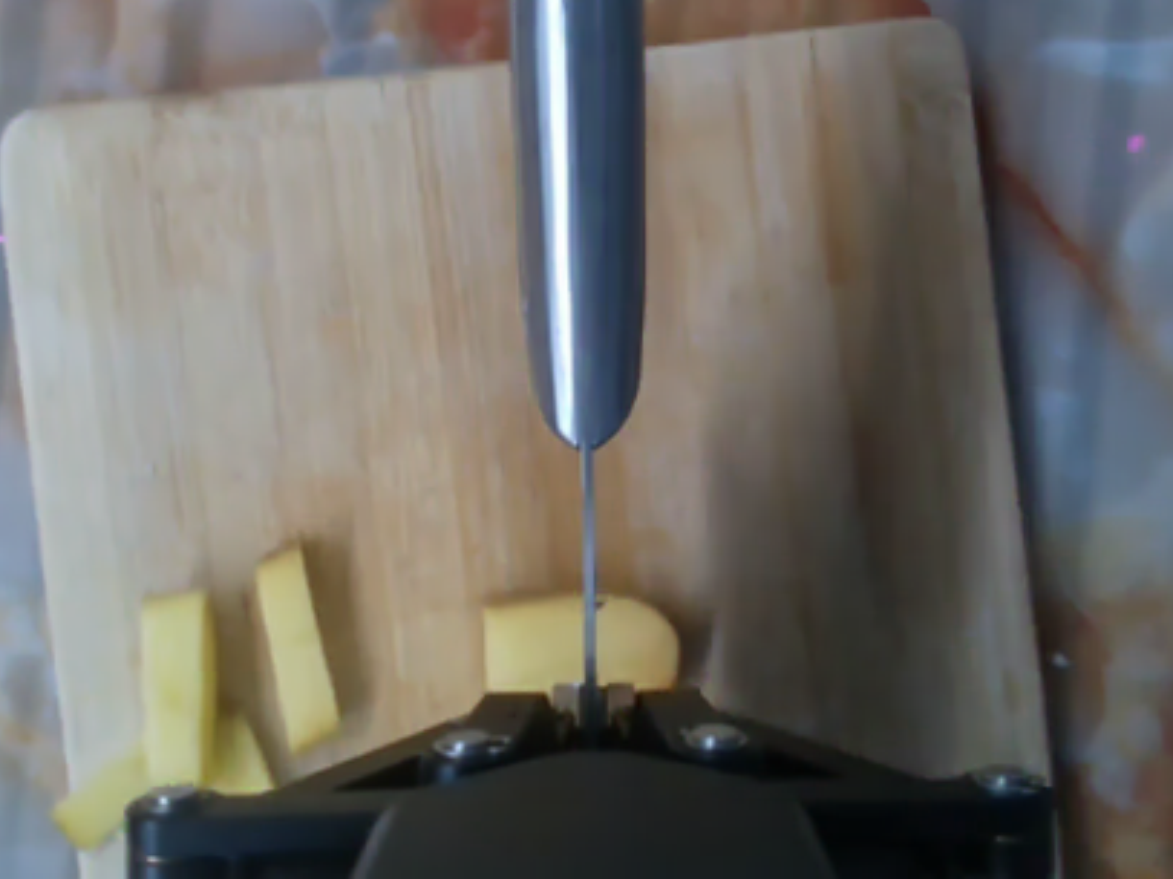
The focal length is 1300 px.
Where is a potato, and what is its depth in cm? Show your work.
Pixel: (283, 600)
Edges: (276, 557), (314, 740)
Span in pixels = √((314 - 276)² + (740 - 557)²) = 187 px
Actual span ≈ 4.3 cm
Depth = focal length × actual span / span in pixels = 1300 × 4.3 / 187 = 29.9 cm
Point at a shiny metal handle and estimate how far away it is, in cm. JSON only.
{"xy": [580, 44], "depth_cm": 15.1}
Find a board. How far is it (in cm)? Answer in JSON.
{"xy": [266, 231], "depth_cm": 31.1}
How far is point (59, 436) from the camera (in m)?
0.306
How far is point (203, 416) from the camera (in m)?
0.309
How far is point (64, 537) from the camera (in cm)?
30.6
